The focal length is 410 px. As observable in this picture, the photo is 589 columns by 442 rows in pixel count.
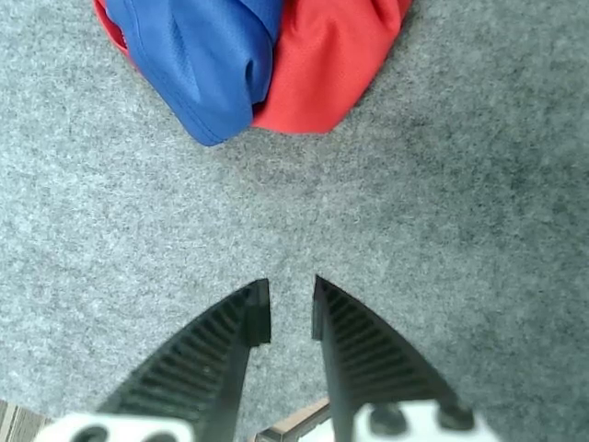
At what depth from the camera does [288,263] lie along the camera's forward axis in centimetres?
23.2

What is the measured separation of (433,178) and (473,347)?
0.314 ft

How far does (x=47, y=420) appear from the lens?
0.857 ft

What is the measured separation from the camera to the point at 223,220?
232mm

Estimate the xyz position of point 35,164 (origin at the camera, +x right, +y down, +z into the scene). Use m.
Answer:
(-0.147, -0.033, 0.238)

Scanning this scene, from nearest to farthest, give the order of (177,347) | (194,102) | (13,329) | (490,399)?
(177,347)
(194,102)
(490,399)
(13,329)

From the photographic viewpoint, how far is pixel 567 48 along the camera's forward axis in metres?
0.203

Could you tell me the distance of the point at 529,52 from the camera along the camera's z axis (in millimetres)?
205

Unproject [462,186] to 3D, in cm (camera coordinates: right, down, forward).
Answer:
(8.8, -1.8, 21.7)

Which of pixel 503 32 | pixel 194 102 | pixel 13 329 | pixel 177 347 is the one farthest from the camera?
pixel 13 329

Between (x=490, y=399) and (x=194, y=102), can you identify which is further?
(x=490, y=399)

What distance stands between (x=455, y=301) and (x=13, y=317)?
260 millimetres

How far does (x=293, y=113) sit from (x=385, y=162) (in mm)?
61

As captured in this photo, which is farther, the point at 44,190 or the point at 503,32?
the point at 44,190

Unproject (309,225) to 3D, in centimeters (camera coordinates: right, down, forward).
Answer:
(0.9, 0.2, 22.7)

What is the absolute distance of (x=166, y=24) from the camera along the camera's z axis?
0.579 feet

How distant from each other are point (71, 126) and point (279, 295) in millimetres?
149

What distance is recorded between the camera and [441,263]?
0.223m

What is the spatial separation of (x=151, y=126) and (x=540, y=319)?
9.26 inches

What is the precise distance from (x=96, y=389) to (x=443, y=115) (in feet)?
0.838

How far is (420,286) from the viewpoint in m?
0.225

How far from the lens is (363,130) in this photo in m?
0.217

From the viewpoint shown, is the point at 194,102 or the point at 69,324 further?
the point at 69,324
